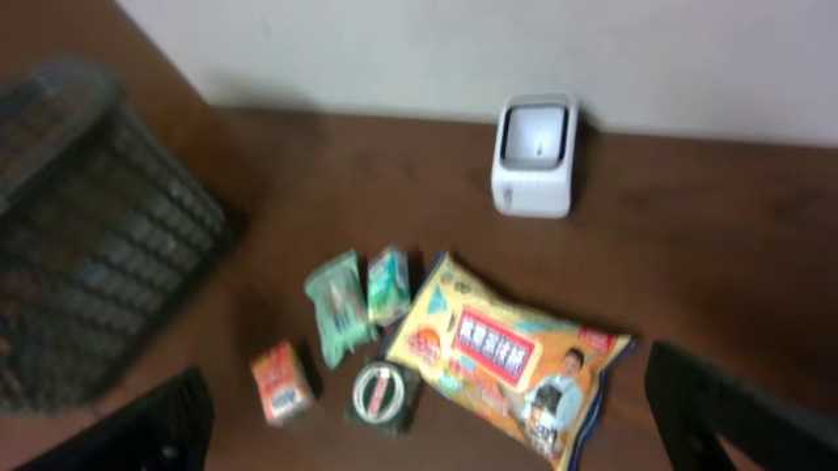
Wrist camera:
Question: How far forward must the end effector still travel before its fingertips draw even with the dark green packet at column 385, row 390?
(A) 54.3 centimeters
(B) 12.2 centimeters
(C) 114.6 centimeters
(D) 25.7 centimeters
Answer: D

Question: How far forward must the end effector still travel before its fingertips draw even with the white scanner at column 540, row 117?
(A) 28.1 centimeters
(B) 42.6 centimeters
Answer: B

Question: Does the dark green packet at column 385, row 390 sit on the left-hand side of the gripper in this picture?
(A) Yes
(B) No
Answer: A

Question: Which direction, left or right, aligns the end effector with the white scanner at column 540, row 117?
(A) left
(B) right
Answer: B

